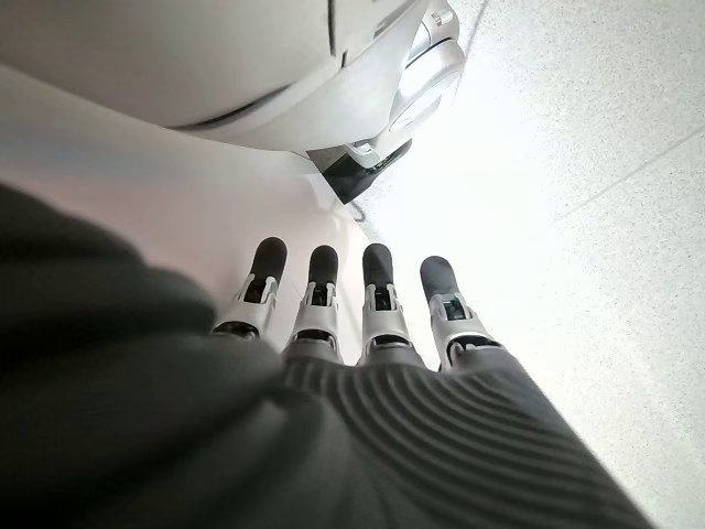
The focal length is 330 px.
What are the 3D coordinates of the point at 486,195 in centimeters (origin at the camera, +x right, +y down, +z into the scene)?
(26.8, -11.7, 54.7)

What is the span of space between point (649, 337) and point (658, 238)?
164 mm

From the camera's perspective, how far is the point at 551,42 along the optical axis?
48.6 centimetres

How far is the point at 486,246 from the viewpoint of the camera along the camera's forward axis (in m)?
0.563

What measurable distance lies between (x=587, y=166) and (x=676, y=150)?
123 mm

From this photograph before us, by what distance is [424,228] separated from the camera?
0.576 m

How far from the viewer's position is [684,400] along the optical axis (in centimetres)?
54.0

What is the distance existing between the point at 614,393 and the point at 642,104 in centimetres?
46.9

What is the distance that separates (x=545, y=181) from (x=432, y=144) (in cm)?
18.7

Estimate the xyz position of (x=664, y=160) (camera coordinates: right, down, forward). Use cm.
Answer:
(51.1, -15.9, 48.5)

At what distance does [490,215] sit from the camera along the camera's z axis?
0.552m

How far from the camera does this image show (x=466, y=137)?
53.6 cm

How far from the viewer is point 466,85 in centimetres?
52.0

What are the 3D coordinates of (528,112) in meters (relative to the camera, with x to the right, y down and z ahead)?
(0.316, -0.238, 0.511)

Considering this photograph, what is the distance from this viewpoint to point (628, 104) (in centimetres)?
48.1

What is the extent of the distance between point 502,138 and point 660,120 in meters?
0.218

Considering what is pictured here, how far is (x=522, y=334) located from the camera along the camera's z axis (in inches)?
22.81

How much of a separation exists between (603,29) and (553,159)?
188 mm
